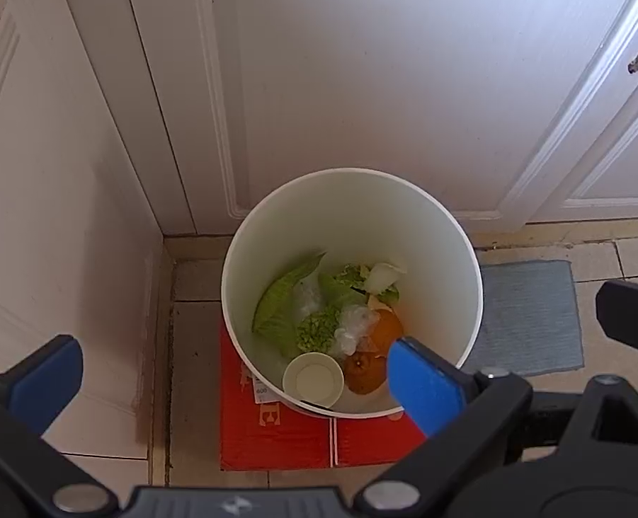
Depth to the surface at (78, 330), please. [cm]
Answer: 46.4 centimetres
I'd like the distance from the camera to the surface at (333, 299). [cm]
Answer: 71.0 centimetres
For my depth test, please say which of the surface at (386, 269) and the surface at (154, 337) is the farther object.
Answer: The surface at (154, 337)
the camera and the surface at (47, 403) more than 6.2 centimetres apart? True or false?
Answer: True
